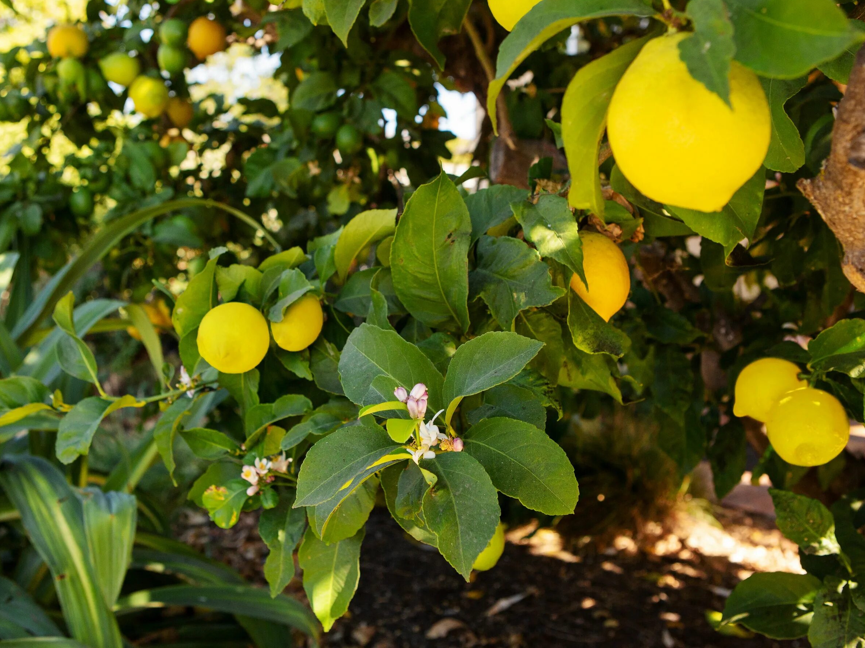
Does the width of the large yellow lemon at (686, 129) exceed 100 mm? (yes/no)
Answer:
No
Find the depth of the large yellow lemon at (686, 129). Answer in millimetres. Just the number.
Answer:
404
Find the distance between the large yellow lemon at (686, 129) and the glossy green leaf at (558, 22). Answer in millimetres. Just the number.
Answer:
72
